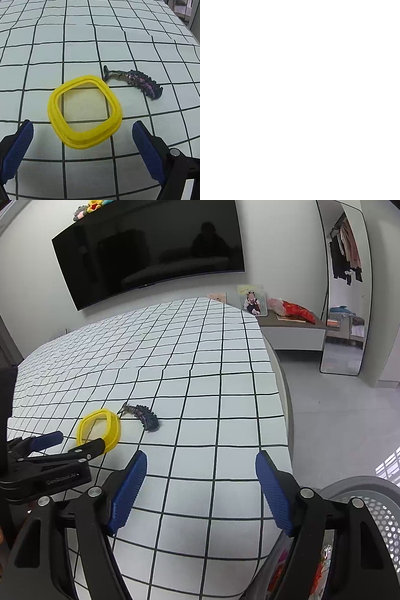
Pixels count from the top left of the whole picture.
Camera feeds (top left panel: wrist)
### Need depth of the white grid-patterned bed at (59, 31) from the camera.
It's about 19.8 cm away.

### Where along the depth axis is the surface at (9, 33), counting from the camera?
Its depth is about 18.7 cm.

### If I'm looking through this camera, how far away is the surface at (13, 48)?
17.5 cm, roughly.

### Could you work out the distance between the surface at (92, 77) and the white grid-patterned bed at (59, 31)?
Somewhere around 11.0 cm.

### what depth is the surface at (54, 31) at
About 19.7 cm.

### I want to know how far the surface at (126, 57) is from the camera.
18.9 cm from the camera.

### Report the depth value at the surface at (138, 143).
10.9 cm from the camera.

